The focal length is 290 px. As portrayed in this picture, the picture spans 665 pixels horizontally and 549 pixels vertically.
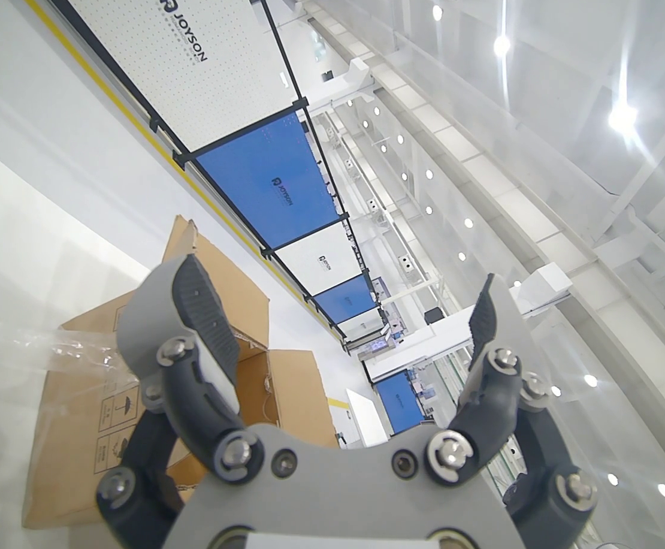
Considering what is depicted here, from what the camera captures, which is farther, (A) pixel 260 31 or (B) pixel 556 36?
(B) pixel 556 36

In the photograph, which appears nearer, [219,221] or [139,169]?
[139,169]

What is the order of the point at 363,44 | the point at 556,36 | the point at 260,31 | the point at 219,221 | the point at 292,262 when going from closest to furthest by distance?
the point at 260,31
the point at 219,221
the point at 292,262
the point at 556,36
the point at 363,44

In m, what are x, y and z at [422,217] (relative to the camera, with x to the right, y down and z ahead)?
(3.022, -1.905, 9.437)

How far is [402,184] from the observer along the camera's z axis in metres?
9.781

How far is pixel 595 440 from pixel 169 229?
950.7 centimetres

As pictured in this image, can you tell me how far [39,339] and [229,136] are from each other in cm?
231.7

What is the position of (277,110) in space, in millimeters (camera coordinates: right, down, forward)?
(-438, -1307, 2219)

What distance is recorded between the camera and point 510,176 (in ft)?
22.716

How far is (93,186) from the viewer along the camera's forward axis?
4.509 ft

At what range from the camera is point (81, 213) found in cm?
124.8

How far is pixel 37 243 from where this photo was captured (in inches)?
15.90

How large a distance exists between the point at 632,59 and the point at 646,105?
81.6 cm

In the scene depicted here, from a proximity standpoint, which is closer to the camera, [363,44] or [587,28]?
[587,28]

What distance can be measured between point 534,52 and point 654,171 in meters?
3.341

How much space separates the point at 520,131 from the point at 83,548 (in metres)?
8.598

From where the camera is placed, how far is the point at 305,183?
2.844 meters

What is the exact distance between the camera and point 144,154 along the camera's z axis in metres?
1.889

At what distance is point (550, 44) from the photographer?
488.6 centimetres

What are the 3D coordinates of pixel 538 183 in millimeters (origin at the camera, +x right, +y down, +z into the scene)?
(5026, -2214, 6559)

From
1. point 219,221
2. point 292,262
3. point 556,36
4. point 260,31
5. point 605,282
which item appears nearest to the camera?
point 260,31

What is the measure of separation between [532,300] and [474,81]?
5.736 m

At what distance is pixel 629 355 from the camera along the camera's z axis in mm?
5305
